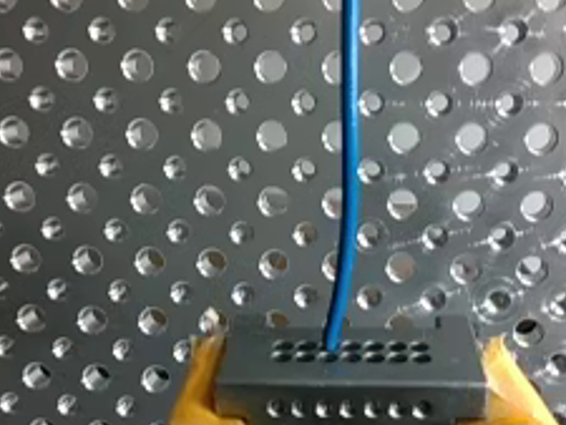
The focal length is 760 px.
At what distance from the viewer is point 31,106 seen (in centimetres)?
24.1

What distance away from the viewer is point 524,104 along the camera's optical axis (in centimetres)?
21.9

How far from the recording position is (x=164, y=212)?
24.1cm

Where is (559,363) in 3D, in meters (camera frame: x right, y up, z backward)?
(0.088, -0.048, -0.234)

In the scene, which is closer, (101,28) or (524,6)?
(524,6)

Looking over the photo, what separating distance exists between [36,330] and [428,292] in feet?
0.42

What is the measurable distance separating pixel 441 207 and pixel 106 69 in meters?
0.11

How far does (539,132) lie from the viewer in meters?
0.22

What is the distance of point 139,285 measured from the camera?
9.72 inches

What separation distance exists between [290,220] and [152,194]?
0.04 meters

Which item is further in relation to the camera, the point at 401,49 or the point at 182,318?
the point at 182,318

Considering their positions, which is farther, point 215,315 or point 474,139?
point 215,315

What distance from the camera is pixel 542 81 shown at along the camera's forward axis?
0.716 ft

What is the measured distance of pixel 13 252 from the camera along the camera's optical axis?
0.820 ft

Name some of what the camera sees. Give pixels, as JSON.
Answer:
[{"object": "connector", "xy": [345, 375]}]

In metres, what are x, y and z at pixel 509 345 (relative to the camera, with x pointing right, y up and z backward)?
(0.072, -0.042, -0.234)

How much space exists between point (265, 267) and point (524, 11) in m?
0.11

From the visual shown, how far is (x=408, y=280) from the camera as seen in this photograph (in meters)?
0.23
